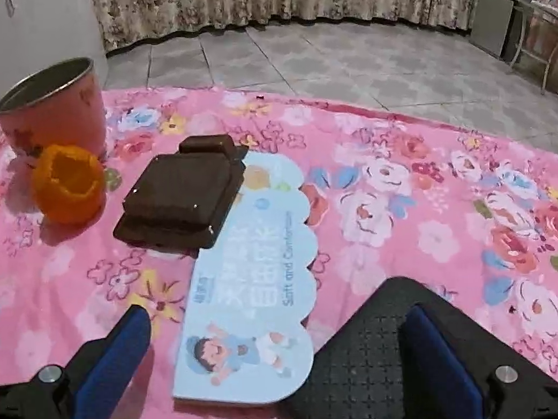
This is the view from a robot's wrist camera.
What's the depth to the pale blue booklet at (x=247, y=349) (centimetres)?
11.3 centimetres, roughly.
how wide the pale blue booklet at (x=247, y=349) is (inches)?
That'd be about 2.1 inches.
